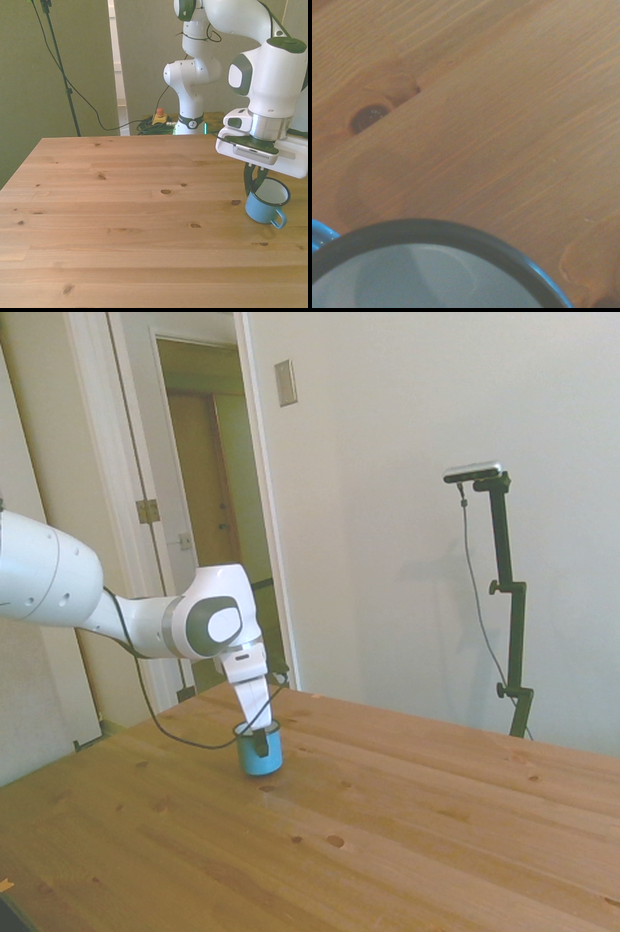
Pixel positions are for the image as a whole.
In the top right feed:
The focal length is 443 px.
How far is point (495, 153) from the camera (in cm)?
19.9
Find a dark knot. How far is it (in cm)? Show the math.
Location: (369, 116)
Edges: (351, 127), (382, 106)
Size in the image = sqrt((382 - 351)**2 + (127 - 106)**2) = 37 px
True size ~ 1.6 cm
Depth = focal length * true size / size in the image = 443 * 1.6 / 37 = 19.2 cm
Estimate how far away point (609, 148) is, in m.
0.200
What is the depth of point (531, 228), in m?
0.195
